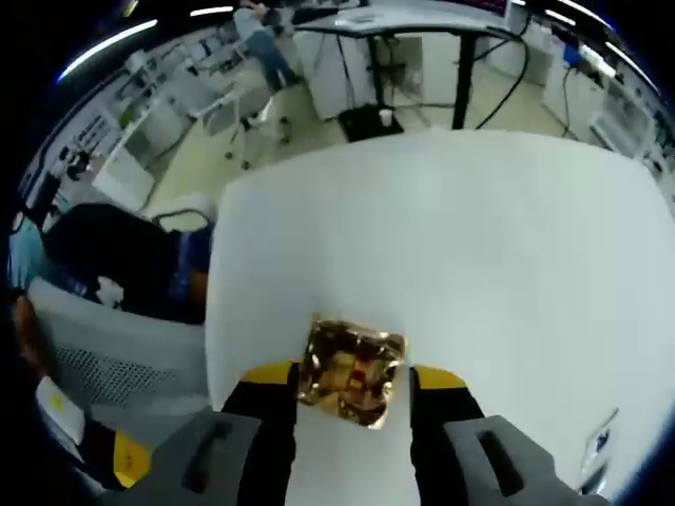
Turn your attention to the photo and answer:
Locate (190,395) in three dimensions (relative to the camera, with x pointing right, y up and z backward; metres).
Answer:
(-0.135, -0.111, -0.126)

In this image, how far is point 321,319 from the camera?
14.3cm

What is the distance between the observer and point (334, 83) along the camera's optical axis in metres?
1.137

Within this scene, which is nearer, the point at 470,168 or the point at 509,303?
the point at 509,303

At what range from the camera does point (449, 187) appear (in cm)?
16.9

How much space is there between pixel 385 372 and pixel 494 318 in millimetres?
80

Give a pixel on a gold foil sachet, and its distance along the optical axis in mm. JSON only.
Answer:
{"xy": [353, 372], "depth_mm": 125}

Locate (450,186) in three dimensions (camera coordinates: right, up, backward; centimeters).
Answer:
(8.5, 6.6, -17.0)

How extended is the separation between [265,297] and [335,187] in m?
0.109

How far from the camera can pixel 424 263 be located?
5.83 inches

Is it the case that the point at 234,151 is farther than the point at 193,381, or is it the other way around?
the point at 234,151

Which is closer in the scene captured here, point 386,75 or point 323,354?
point 323,354

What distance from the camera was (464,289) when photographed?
0.137 metres

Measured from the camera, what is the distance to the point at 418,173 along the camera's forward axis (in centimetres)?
17.9

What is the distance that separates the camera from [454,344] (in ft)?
0.408

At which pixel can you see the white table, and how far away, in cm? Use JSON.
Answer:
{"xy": [496, 253], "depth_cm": 14.2}

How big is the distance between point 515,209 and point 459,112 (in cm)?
47.5

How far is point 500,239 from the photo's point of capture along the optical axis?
145 mm

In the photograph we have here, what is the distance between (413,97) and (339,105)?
59.3cm
